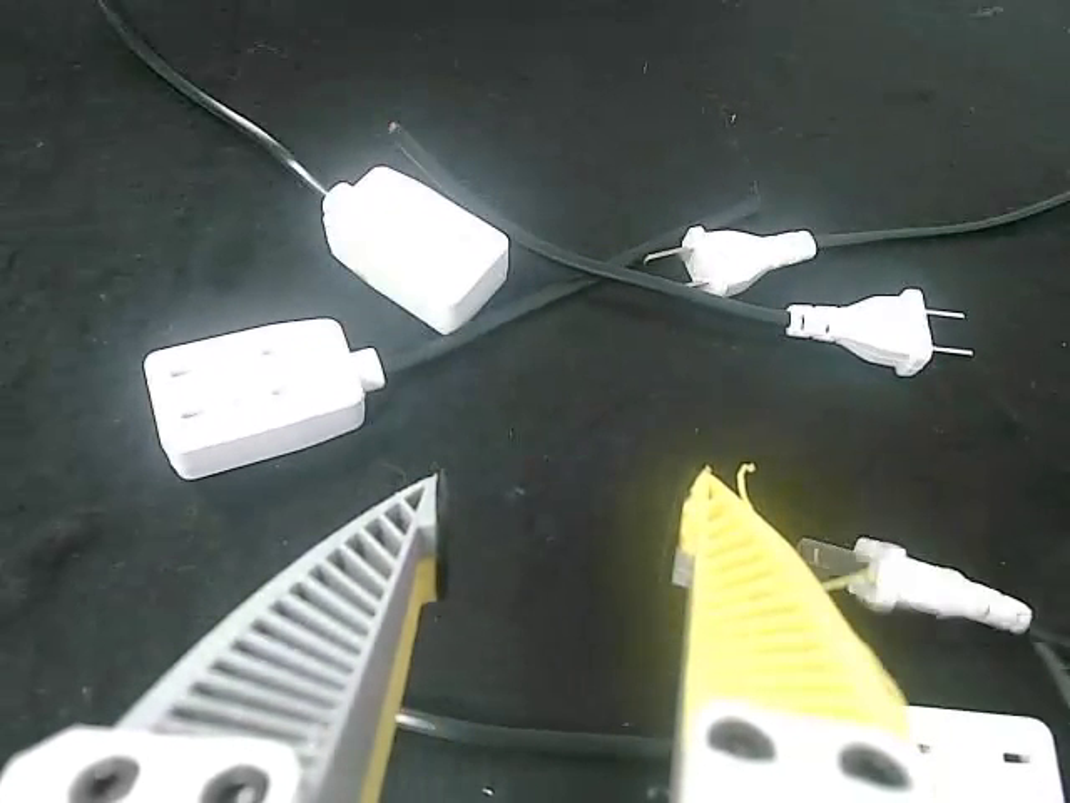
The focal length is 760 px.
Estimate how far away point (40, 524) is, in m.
0.184
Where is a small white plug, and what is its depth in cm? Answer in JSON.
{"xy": [726, 260], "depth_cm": 22.2}
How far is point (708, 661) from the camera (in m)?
0.083
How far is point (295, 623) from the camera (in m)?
0.090
